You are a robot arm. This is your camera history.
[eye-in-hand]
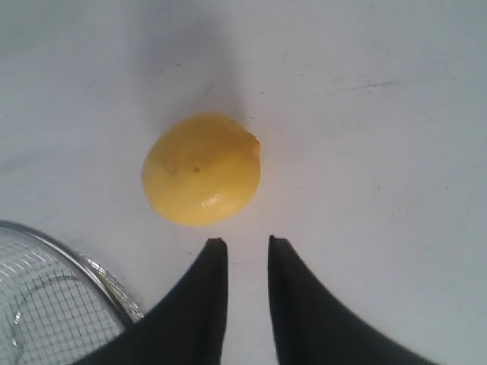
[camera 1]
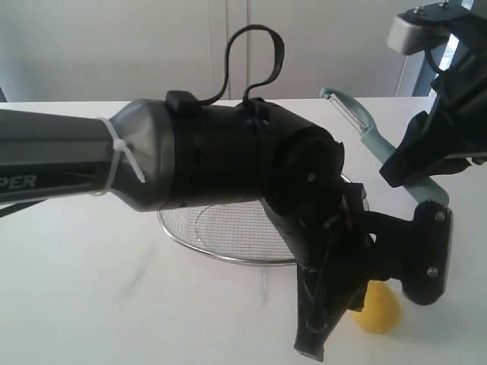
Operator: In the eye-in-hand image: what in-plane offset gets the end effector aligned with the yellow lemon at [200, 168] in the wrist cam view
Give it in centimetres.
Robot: The planar move that aligns the end effector with the yellow lemon at [200, 168] is 2.0 cm left and 1.3 cm up.
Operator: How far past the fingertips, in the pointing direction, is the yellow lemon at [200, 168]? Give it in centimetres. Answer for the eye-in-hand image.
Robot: The approach-axis offset between the TCP and the yellow lemon at [200, 168] is 5.3 cm.
